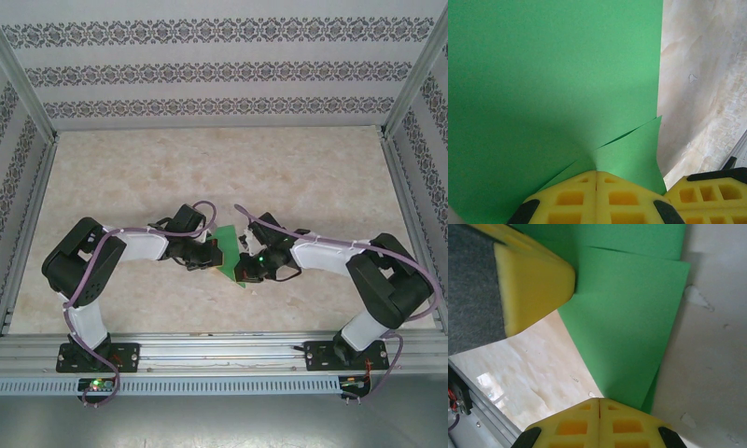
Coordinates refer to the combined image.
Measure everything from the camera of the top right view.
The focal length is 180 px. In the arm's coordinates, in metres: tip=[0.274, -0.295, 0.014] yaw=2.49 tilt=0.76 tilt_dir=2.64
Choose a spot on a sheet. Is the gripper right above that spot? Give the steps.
Sheet: at (550, 83)
Going straight down, the gripper lands at: (594, 179)
Gap right in the image ≈ -0.021 m
Gap up in the image ≈ 0.052 m
Image right, in the arm's axes = (cos(yaw), sin(yaw)) = (cos(2.49), sin(2.49)) = (-0.795, 0.606)
Image up, in the arm's axes = (-sin(yaw), cos(yaw)) = (-0.606, -0.795)
Move = gap right × image right + gap up × image up = -0.021 × (-0.795, 0.606) + 0.052 × (-0.606, -0.795) = (-0.015, -0.054) m
Target = tip + move = (0.274, -0.295) + (-0.015, -0.054) = (0.259, -0.349) m
Length of the move = √((-0.015)² + (-0.054)²) = 0.056 m
Lined up (within 0.02 m)? 0.056 ≥ 0.02, so no
